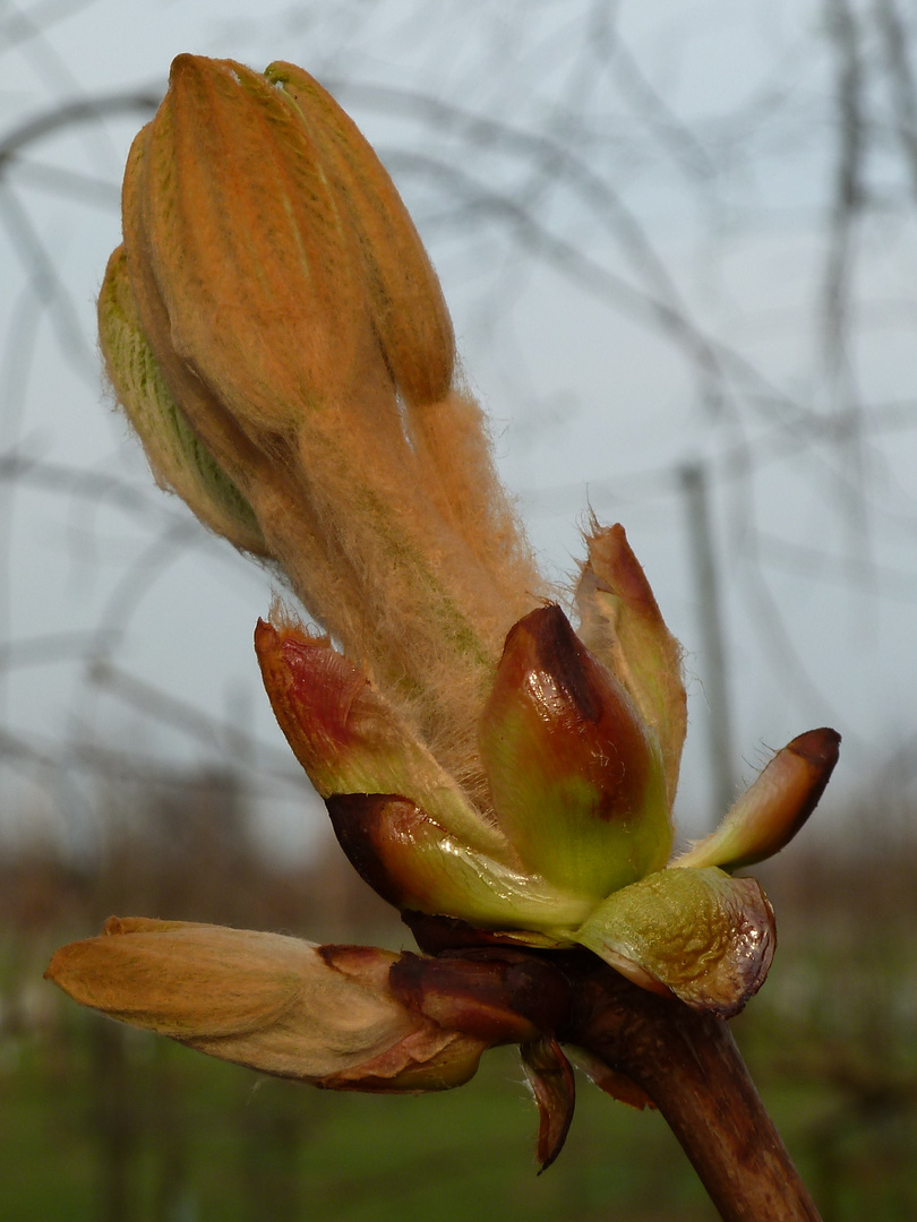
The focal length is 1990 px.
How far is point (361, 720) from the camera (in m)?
0.157
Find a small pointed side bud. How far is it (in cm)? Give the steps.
Position in the image: (265, 1003)
Edges: (60, 951), (478, 1057)
Apparent span = sqrt((478 - 60)^2 + (1057 - 951)^2) = 431 px
True span: about 3.3 cm
Depth = focal length * true span / apparent span = 1990 * 3.3 / 431 = 15.2 cm
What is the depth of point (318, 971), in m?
0.153
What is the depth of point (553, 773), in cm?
15.1
